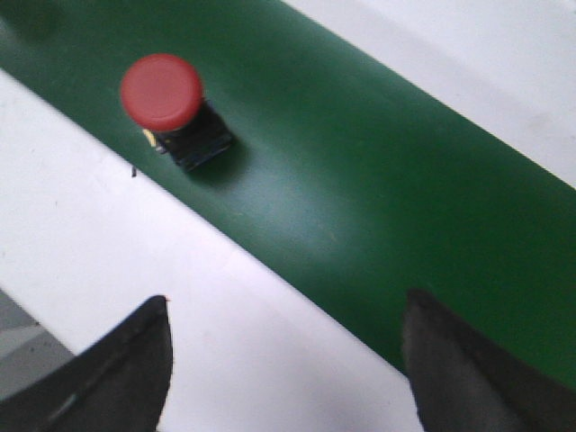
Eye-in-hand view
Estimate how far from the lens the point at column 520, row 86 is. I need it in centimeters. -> Maybe 35.3 cm.
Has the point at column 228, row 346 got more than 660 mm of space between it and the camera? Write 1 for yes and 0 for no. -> 0
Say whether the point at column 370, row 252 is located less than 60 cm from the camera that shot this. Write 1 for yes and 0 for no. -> 1
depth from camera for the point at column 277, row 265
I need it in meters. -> Its depth is about 0.266 m.
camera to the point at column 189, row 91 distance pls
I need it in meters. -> It's roughly 0.197 m from the lens.
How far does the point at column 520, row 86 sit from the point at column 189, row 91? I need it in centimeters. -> They're about 27.9 cm apart.
